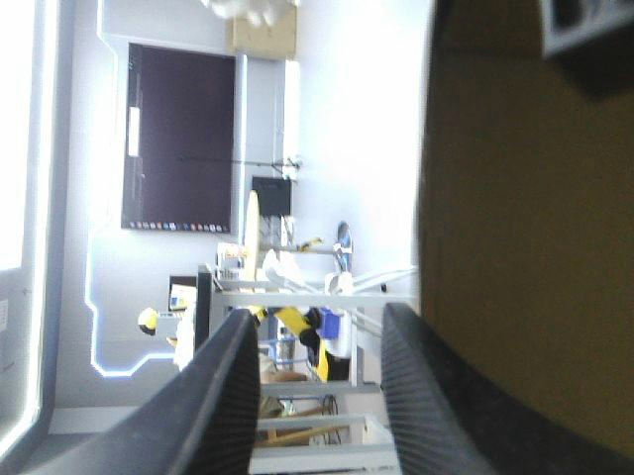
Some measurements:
> What's the distance to point x=471, y=413 from the camera position, in meters?
about 0.07 m
> i need the depth for point x=101, y=401
Use meters.
about 5.51 m
> Say the depth of point x=163, y=187. Use meters.
about 5.71 m
> Depth reading at point x=41, y=191, in meters?
about 4.87 m
